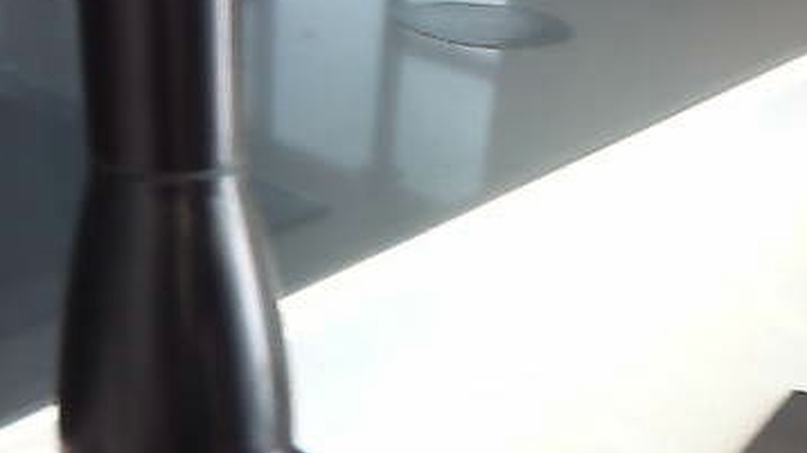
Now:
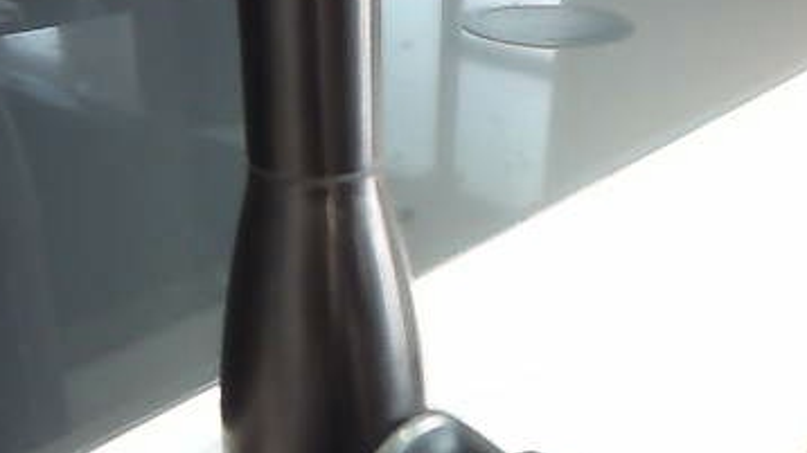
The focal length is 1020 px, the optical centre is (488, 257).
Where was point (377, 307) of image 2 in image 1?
[237, 319]
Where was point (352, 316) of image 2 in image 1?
[207, 329]
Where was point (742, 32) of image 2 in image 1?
[675, 44]
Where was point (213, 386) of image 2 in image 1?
hidden
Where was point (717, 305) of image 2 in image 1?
[635, 321]
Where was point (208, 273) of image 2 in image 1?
hidden
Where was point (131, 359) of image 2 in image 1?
out of view
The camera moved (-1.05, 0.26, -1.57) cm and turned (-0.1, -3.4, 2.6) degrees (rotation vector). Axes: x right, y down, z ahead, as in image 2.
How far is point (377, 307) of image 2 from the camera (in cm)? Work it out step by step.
Same point in image 1: (237, 319)
Lens distortion: small
Corrected for the turn = (237, 319) rotated by (0.1, 3.4, -2.6) degrees = (303, 326)
Shift in x = 303 − 377 = -74 px
Pixels from centre = 303 − 488 = -185 px
Depth = (focal length × move right − pixels from centre × move ahead) ÷ shift = (1020 × (-1.05) − (-185) × (-1.57)) ÷ (-74) = (-1071 − 290.45) ÷ (-74) = -1361.45 ÷ (-74) = 18.4 cm
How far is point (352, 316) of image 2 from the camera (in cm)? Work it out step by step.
Same point in image 1: (207, 329)
Lens distortion: small
Corrected for the turn = (207, 329) rotated by (0.1, 3.4, -2.6) degrees = (275, 337)
Shift in x = 275 − 352 = -77 px
Pixels from centre = 275 − 488 = -213 px
Depth = (focal length × move right − pixels from centre × move ahead) ÷ shift = (1020 × (-1.05) − (-213) × (-1.57)) ÷ (-77) = (-1071 − 334.41) ÷ (-77) = -1405.41 ÷ (-77) = 18.3 cm
